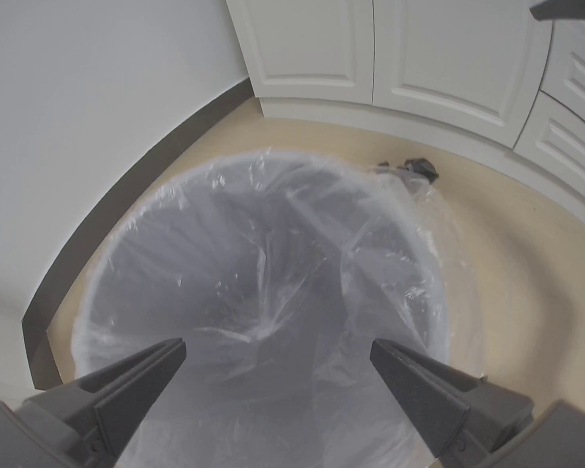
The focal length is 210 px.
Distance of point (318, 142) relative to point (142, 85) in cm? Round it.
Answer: They're about 58 cm apart.
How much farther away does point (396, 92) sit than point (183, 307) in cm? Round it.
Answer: 26 cm farther.
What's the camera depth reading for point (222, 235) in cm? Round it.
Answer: Approximately 19 cm.
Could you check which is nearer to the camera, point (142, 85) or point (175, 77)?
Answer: That's point (142, 85).
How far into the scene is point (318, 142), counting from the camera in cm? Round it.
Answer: 57 cm, roughly.
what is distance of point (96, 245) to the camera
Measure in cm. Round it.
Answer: About 47 cm.
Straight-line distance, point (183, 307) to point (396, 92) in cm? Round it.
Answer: Close to 63 cm.
